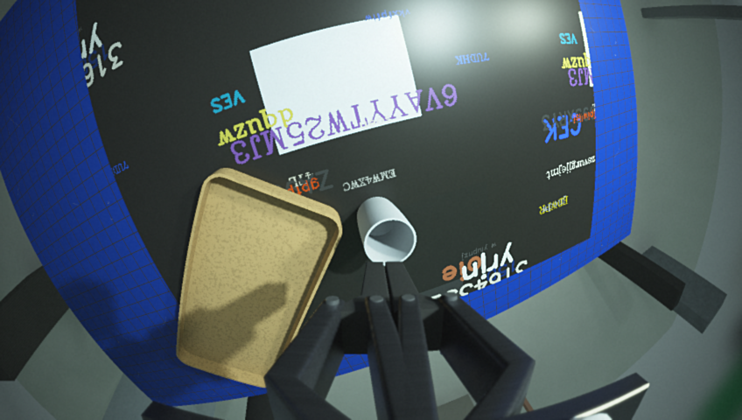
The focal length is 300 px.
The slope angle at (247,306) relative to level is 0°.
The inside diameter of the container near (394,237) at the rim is 36 millimeters.
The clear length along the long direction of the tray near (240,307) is 235 millimeters.
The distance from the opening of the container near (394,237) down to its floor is 47 millimeters.
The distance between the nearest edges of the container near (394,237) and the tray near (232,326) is 14 millimeters.
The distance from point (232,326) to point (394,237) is 199 millimeters.
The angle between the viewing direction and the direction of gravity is 23°.
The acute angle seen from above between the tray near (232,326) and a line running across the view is 65°.
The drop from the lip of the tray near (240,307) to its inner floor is 17 millimeters.
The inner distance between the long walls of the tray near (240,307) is 117 millimeters.
